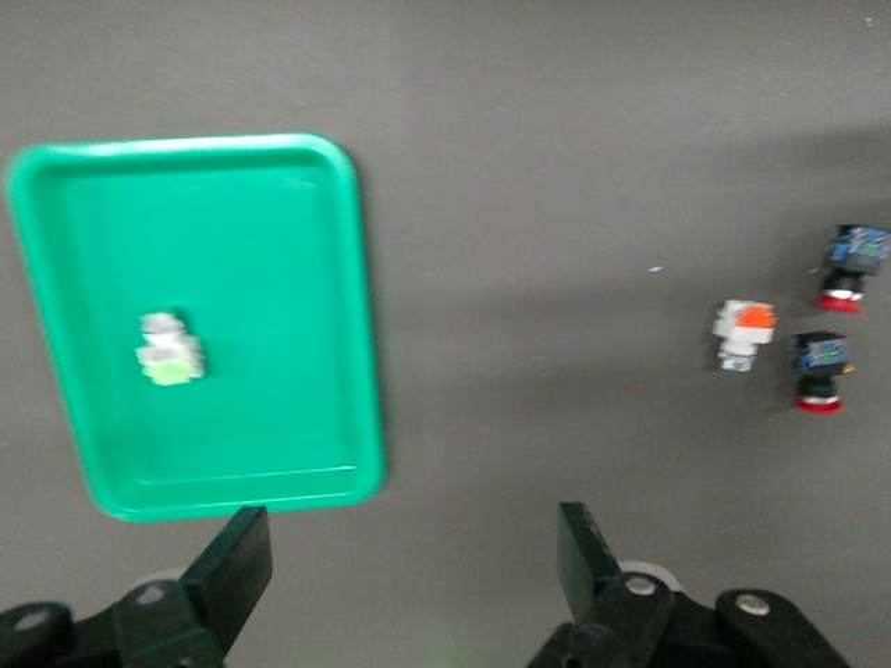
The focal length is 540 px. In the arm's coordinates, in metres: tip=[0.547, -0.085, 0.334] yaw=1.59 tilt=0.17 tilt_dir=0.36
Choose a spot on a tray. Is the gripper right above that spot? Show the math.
Tray: pixel (266, 266)
Where the gripper would land: (416, 316)
Error right in the image ≈ -0.129 m
Error up in the image ≈ 0.049 m
Image right, in the arm's axes = (cos(yaw), sin(yaw)) = (cos(1.59), sin(1.59)) = (-0.019, 1.000)
Image up, in the arm's axes = (-sin(yaw), cos(yaw)) = (-1.000, -0.019)
Move = error right * image right + error up * image up = -0.129 * (-0.019, 1.000) + 0.049 * (-1.000, -0.019) = (-0.047, -0.130) m
Goal = tip + move = (0.547, -0.085) + (-0.047, -0.130) = (0.500, -0.215) m
Distance to move = sqrt((-0.047)^2 + (-0.130)^2) = 0.138 m
Lined up (within 0.02 m)? 0.138 >= 0.02, so no
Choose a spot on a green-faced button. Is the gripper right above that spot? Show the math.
Green-faced button: pixel (170, 348)
Where the gripper would land: (416, 316)
Error right in the image ≈ -0.208 m
Error up in the image ≈ -0.014 m
Image right, in the arm's axes = (cos(yaw), sin(yaw)) = (cos(1.59), sin(1.59)) = (-0.019, 1.000)
Image up, in the arm's axes = (-sin(yaw), cos(yaw)) = (-1.000, -0.019)
Move = error right * image right + error up * image up = -0.208 * (-0.019, 1.000) + (-0.014) * (-1.000, -0.019) = (0.018, -0.208) m
Goal = tip + move = (0.547, -0.085) + (0.018, -0.208) = (0.565, -0.293) m
Distance to move = sqrt(0.018^2 + (-0.208)^2) = 0.209 m
Lined up (within 0.02 m)? 0.209 >= 0.02, so no
